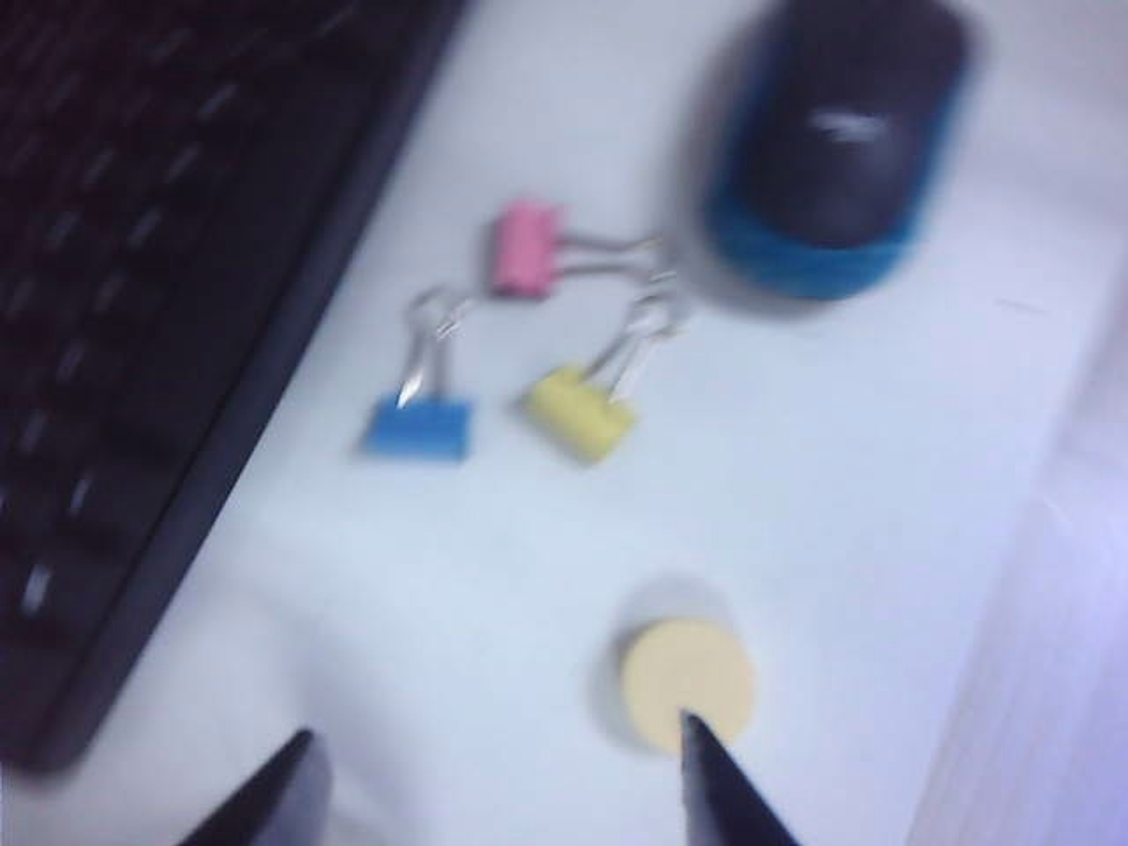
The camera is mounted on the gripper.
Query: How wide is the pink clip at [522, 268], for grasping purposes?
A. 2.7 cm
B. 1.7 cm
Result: B
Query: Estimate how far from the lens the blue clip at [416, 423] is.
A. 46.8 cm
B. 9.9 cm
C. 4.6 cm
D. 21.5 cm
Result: D
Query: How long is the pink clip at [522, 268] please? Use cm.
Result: 2.7 cm.
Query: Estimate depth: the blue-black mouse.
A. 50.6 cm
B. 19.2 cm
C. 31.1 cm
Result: B
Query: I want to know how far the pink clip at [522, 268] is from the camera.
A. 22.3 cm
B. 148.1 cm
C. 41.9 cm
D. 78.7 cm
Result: A
